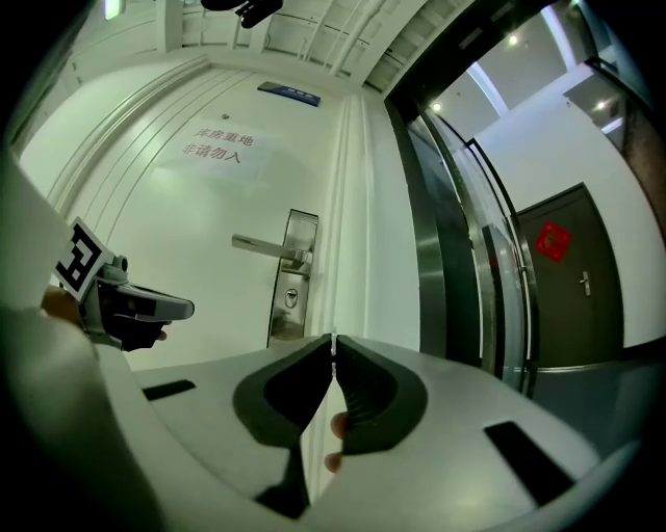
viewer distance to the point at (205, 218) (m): 0.27
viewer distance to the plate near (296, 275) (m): 0.32
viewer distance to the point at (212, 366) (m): 0.05
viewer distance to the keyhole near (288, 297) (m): 0.30
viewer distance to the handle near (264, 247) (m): 0.25
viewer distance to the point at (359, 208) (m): 0.38
